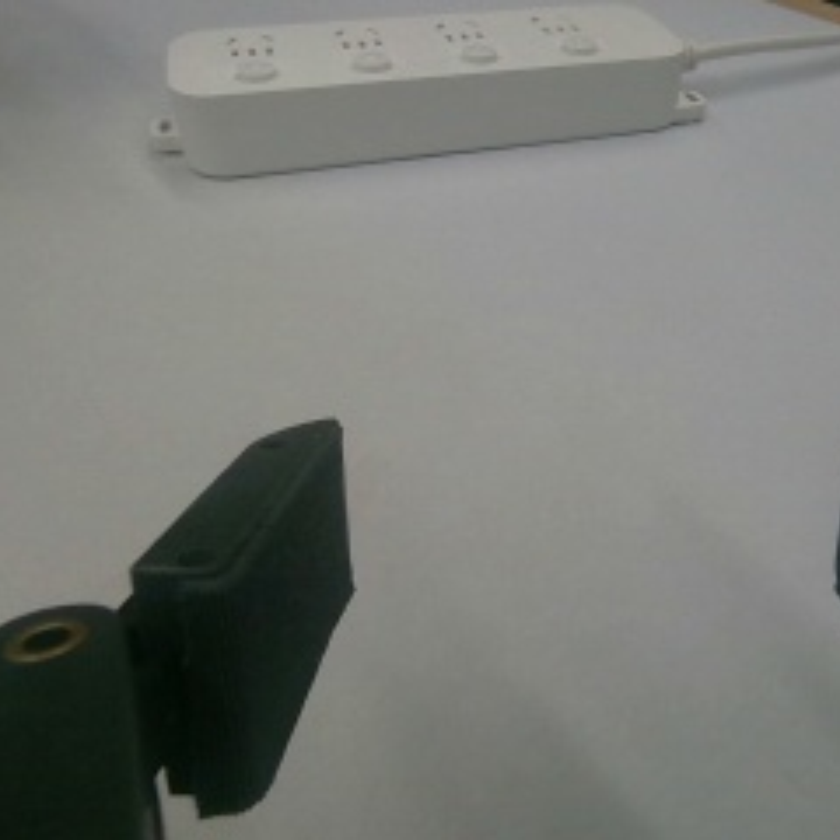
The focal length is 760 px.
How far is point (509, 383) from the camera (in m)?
0.21
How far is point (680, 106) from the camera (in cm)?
32.4
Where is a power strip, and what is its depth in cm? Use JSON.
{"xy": [316, 96], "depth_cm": 27.2}
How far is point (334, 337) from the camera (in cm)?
21.8
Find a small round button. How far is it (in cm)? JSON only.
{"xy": [372, 61], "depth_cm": 28.3}
